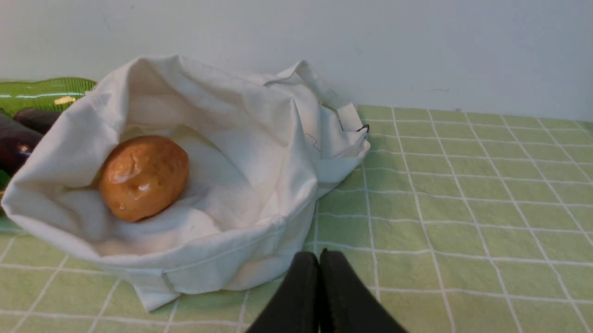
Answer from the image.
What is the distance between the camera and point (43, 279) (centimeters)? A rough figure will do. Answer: About 32 centimeters.
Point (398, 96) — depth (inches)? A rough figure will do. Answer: About 23 inches.
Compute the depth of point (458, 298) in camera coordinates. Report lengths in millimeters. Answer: About 314 millimeters.
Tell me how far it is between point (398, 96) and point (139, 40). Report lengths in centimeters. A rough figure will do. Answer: About 36 centimeters.
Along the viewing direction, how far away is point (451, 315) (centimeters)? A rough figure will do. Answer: About 30 centimeters.
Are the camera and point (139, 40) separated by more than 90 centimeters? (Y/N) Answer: N.
